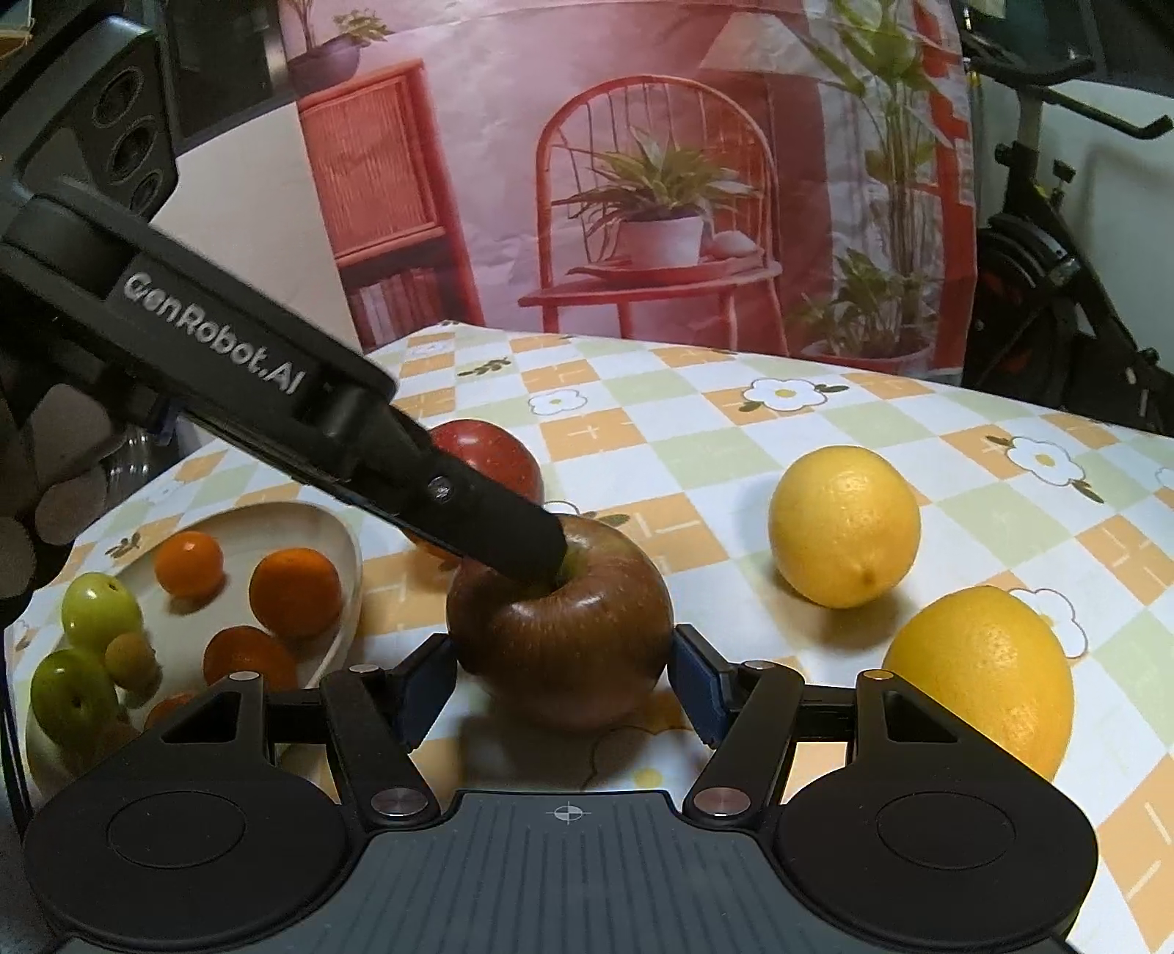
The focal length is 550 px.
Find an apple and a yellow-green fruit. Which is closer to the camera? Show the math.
Apple: pixel (572, 654), depth ≈ 11.9 cm
Yellow-green fruit: pixel (132, 667), depth ≈ 17.7 cm
Comparison: 11.9 < 17.7
Closer to the camera: apple
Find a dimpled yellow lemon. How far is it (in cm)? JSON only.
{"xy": [845, 518], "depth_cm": 15.6}
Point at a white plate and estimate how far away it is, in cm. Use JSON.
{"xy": [254, 531], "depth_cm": 26.4}
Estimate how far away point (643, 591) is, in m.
0.127
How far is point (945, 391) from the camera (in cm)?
31.0
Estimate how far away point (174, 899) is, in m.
0.033
